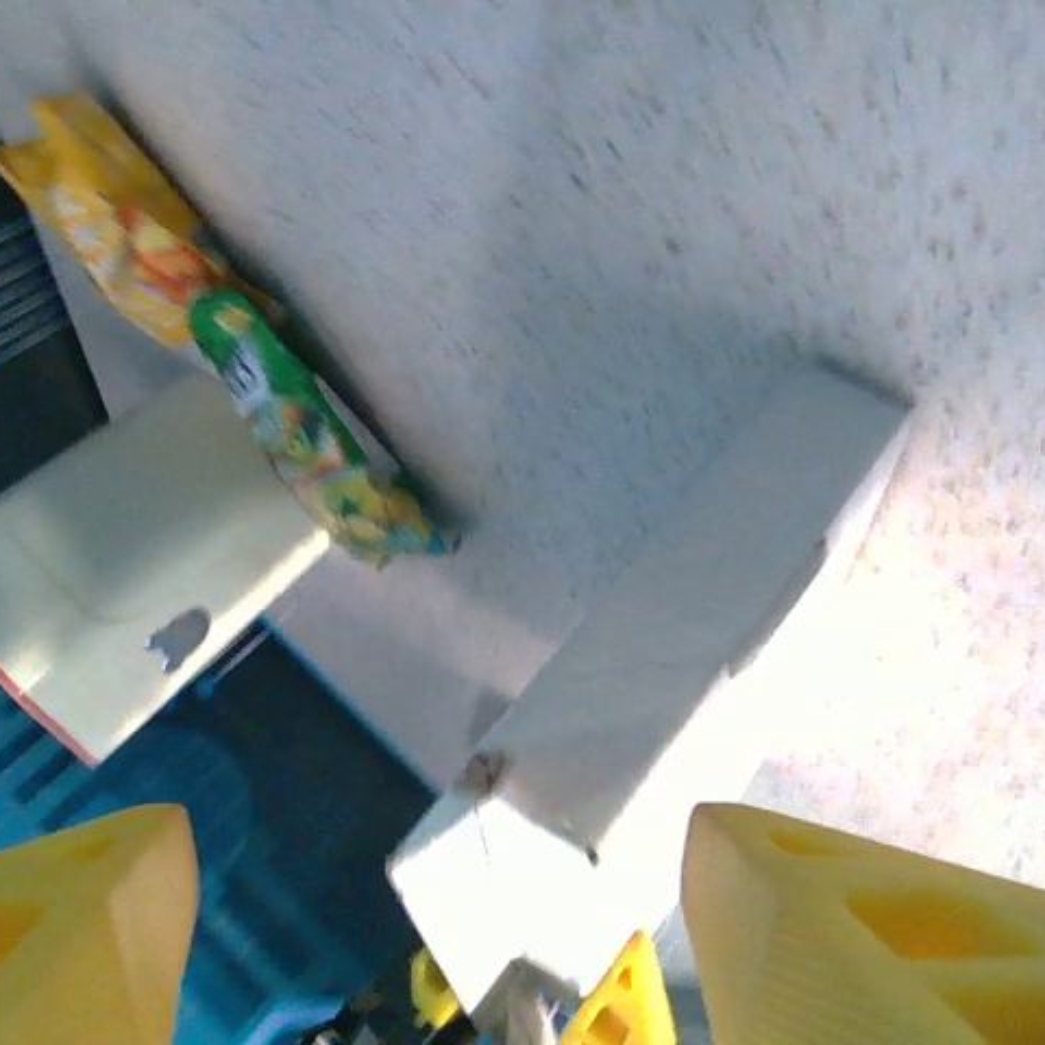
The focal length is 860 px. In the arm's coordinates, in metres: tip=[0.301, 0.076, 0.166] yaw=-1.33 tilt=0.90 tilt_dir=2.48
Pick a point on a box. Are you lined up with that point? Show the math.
Box: at (684, 632)
Spot straight below the gripper: (1029, 216)
Offset right in the image ≈ -0.005 m
Offset up in the image ≈ -0.061 m
Image right, in the arm's axes = (cos(yaw), sin(yaw)) = (cos(-1.33), sin(-1.33)) = (0.238, -0.971)
Image up, in the arm's axes = (-sin(yaw), cos(yaw)) = (0.971, 0.238)
Move = offset right · image right + offset up · image up = -0.005 · (0.238, -0.971) + (-0.061) · (0.971, 0.238) = (-0.060, -0.010) m
Target = tip + move = (0.301, 0.076) + (-0.060, -0.010) = (0.241, 0.066) m
Length of the move = √((-0.060)² + (-0.010)²) = 0.061 m
Lined up (within 0.02 m)? 0.061 ≥ 0.02, so no
